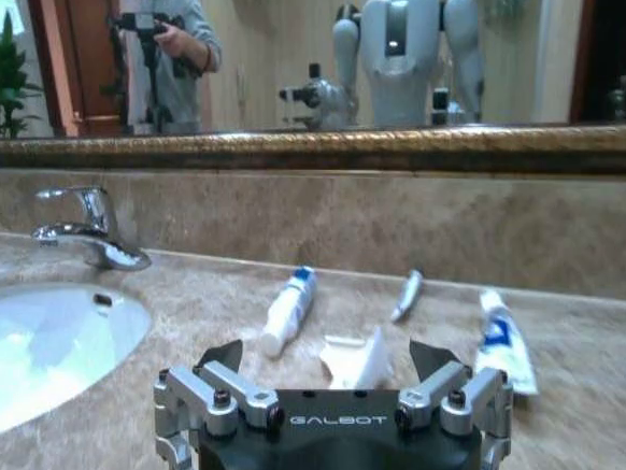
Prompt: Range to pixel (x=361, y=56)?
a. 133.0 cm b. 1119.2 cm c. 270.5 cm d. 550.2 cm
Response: a

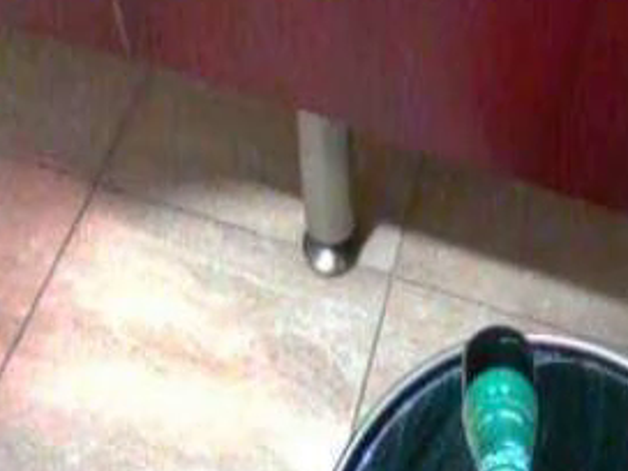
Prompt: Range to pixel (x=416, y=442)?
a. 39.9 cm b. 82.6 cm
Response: a

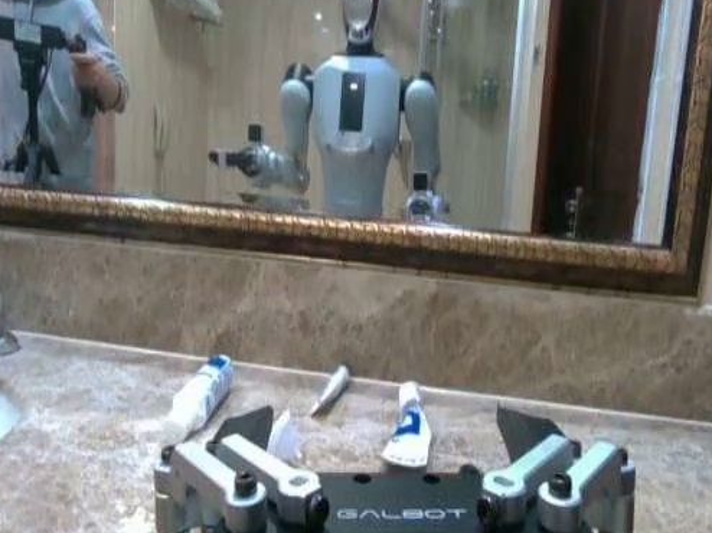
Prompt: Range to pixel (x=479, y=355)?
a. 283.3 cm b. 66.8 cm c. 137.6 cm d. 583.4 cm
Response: b

